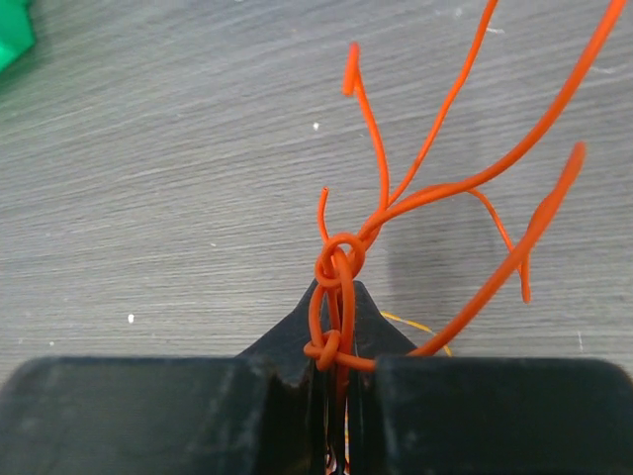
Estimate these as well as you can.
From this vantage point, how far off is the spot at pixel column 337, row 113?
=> 0.221 metres.
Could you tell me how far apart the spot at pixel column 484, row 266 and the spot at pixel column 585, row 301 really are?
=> 0.044 metres.
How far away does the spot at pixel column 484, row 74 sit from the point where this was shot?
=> 0.190 metres.
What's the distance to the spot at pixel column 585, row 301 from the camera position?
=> 0.173 metres.
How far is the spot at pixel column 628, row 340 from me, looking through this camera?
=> 0.167 metres.
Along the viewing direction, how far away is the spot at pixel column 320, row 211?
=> 0.224 metres.
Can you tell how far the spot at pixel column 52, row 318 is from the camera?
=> 0.319 metres.
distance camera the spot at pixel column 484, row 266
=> 0.191 metres.
